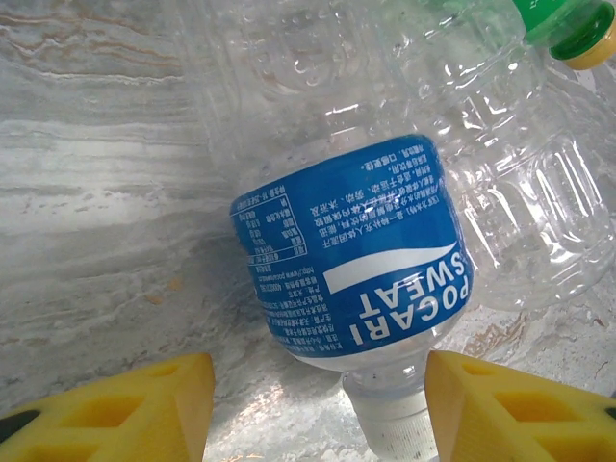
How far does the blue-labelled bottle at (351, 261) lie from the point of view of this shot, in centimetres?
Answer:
8.3 centimetres
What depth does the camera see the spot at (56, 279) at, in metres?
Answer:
0.107 metres
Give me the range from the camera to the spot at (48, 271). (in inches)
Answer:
4.2 inches
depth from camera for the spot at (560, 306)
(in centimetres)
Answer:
22.4 centimetres
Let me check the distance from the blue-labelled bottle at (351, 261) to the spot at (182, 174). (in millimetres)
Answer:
73 millimetres
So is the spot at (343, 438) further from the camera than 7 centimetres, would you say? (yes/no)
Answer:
Yes
